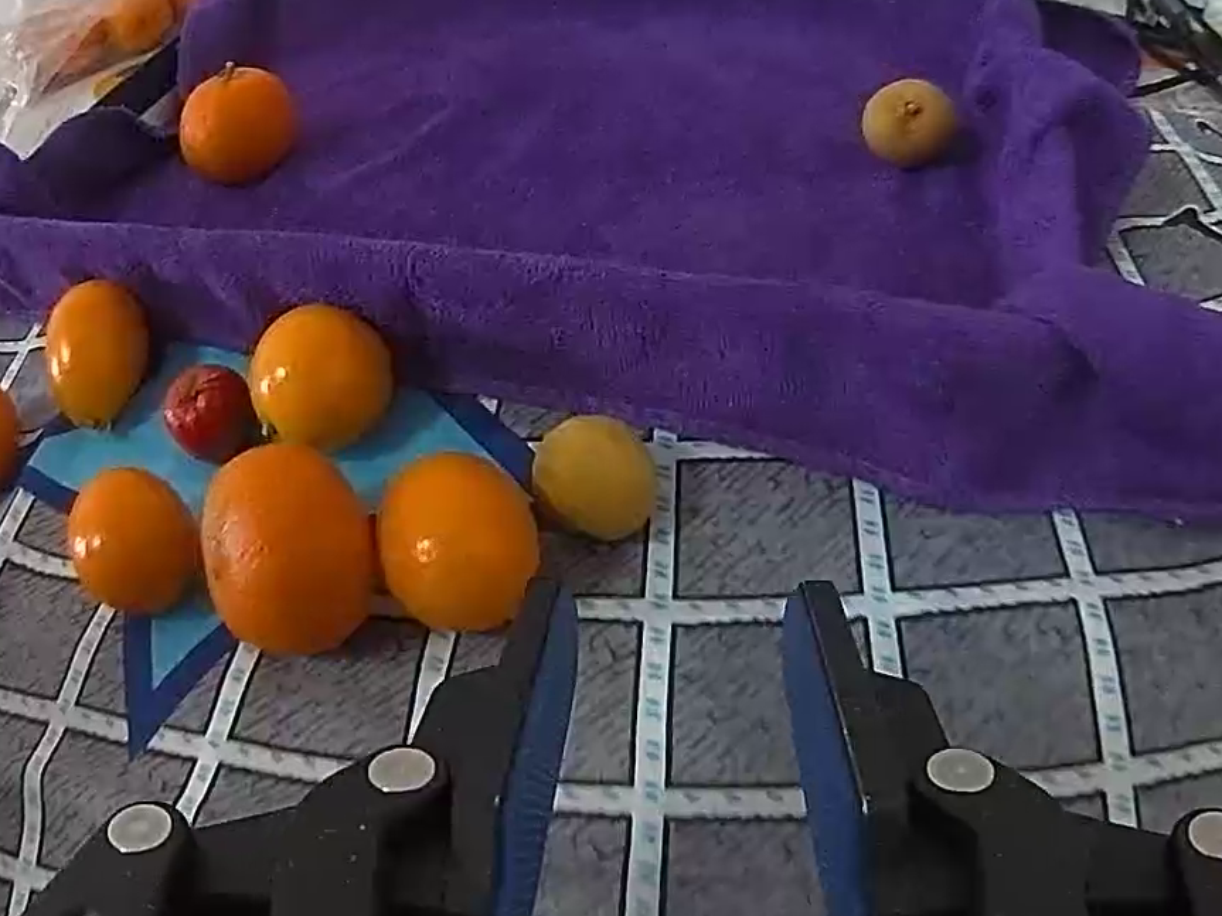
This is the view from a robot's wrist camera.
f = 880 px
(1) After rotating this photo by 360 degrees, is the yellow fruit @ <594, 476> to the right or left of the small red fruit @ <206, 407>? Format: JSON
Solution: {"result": "right"}
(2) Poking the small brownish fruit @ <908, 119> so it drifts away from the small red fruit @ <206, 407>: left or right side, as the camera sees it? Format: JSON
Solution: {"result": "left"}
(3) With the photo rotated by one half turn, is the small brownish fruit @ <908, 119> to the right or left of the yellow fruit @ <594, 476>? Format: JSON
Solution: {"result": "left"}
